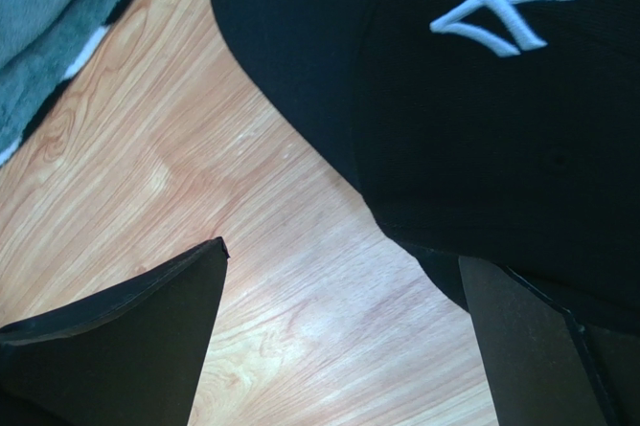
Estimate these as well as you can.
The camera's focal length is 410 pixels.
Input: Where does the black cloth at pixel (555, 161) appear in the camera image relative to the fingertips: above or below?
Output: The black cloth at pixel (555, 161) appears above the fingertips in the camera image.
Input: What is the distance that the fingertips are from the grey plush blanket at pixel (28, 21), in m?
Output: From the fingertips, the distance to the grey plush blanket at pixel (28, 21) comes to 0.202 m.
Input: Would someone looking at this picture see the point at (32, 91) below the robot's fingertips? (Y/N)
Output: N.
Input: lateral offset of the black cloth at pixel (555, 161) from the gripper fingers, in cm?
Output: Centering the tool tip on the black cloth at pixel (555, 161) calls for a sideways translation of 7.0 cm right.
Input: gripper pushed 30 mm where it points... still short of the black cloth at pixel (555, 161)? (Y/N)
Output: N
